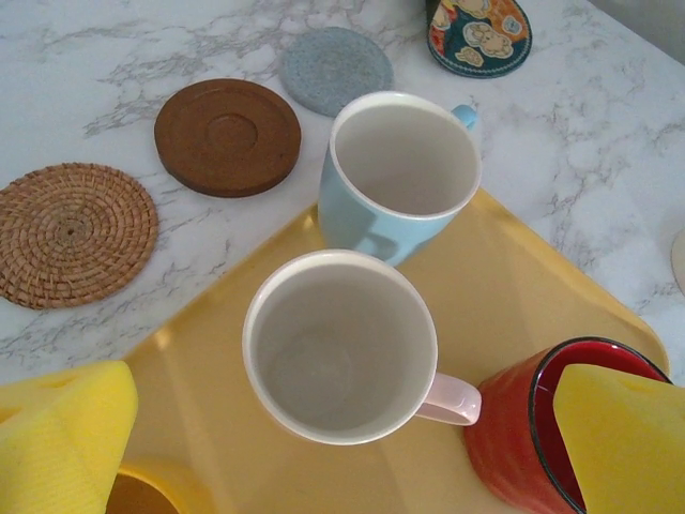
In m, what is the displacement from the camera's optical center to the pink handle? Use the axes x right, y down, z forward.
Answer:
[0.050, 0.064, 0.184]
